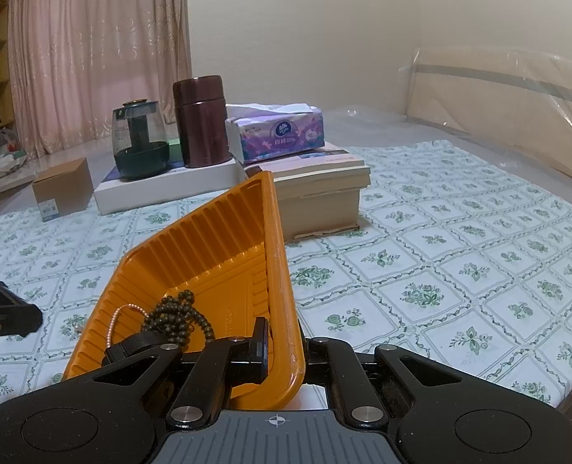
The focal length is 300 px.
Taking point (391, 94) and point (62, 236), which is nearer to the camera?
point (62, 236)

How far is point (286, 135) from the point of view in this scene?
0.447 metres

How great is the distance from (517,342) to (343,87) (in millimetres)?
1580

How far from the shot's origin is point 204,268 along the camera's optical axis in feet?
1.143

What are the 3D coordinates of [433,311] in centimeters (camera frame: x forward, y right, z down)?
(29.8, 16.0, 8.4)

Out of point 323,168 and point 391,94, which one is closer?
point 323,168

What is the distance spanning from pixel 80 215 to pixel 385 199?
65.9 cm

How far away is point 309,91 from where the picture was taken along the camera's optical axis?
148.8 centimetres

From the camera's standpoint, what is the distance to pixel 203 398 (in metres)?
0.059

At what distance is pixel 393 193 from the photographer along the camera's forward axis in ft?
1.929

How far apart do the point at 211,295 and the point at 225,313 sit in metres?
0.051

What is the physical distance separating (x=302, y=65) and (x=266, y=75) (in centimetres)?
20.1

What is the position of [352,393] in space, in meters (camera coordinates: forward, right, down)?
(0.062, 0.015, 0.036)

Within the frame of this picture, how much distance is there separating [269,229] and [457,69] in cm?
165.3

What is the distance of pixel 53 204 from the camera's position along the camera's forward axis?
1.894 ft

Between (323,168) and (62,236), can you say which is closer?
(323,168)

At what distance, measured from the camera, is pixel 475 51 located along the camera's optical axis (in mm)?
1123

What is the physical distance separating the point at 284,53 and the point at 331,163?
124.2cm

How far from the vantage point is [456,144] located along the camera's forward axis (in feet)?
3.447

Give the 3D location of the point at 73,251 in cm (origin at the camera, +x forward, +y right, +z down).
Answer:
(44.8, -37.4, 2.9)

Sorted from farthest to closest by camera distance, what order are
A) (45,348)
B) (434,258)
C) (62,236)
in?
(62,236), (434,258), (45,348)

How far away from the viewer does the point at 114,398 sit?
5.4 centimetres

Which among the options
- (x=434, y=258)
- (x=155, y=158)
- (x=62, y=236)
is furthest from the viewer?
(x=155, y=158)
